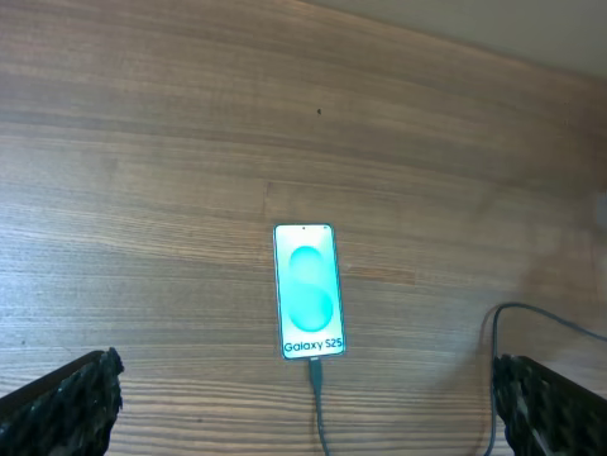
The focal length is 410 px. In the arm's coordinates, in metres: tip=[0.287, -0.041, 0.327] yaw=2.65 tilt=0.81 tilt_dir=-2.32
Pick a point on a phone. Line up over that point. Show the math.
Phone: pixel (306, 266)
Where the gripper would land: (222, 365)
Error right in the image: about 0.083 m
Error up in the image: about 0.107 m
Image right, in the arm's axes = (cos(yaw), sin(yaw)) = (cos(2.65), sin(2.65)) = (-0.882, 0.472)
Image up, in the arm's axes = (-sin(yaw), cos(yaw)) = (-0.472, -0.882)
Move = error right * image right + error up * image up = 0.083 * (-0.882, 0.472) + 0.107 * (-0.472, -0.882) = (-0.124, -0.055) m
New position = tip + move = (0.287, -0.041) + (-0.124, -0.055) = (0.163, -0.096) m
Distance to move = sqrt((-0.124)^2 + (-0.055)^2) = 0.136 m
Lined up before moving (within 0.02 m)? 0.136 >= 0.02, so no
